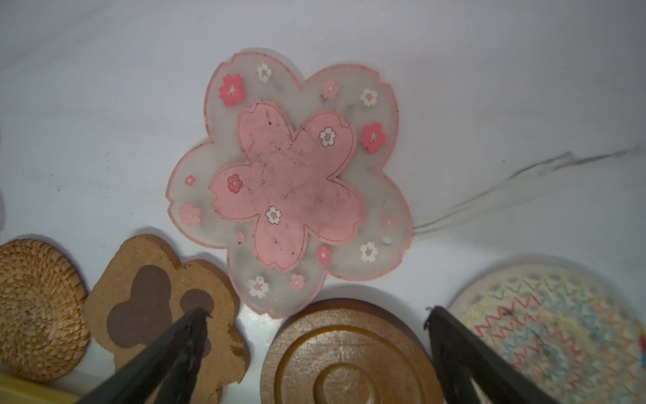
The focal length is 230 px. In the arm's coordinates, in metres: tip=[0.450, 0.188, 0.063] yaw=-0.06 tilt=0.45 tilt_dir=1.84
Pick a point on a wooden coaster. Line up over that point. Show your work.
Wooden coaster: pixel (344, 354)
Where the gripper would land: (324, 272)
Offset right in the picture: about 0.014 m
Offset up in the picture: about -0.043 m
Picture right, in the arm's axes = (cos(yaw), sin(yaw)) = (cos(-0.06), sin(-0.06)) = (0.998, -0.060)
Picture up, in the arm's axes = (-sin(yaw), cos(yaw)) = (0.060, 0.998)
Move = offset right * picture right + offset up * picture up = 0.014 * (0.998, -0.060) + (-0.043) * (0.060, 0.998) = (0.011, -0.044) m
New position = tip + move = (0.450, 0.188) + (0.011, -0.044) = (0.461, 0.144) m
Distance to move = sqrt(0.011^2 + (-0.044)^2) = 0.045 m
Lined up already (within 0.02 m)? 0.045 >= 0.02, so no
